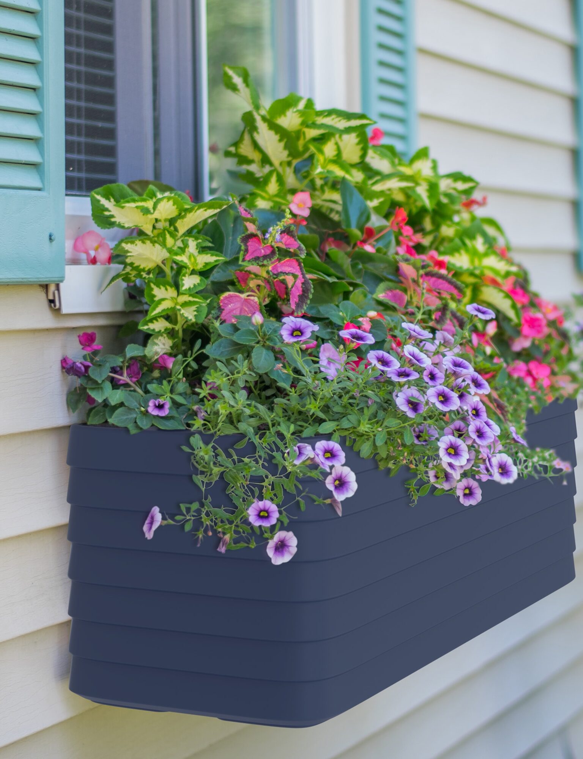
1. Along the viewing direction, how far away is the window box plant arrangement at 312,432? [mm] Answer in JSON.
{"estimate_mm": 1108}
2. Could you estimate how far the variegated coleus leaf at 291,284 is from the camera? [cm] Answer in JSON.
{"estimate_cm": 120.5}
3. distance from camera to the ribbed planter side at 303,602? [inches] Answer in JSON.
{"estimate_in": 42.2}
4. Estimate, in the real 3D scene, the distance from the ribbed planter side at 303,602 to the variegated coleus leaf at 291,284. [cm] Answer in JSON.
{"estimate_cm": 33.2}
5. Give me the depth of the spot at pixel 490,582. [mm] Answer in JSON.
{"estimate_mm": 1321}
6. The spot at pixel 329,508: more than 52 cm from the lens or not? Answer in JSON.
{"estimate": true}
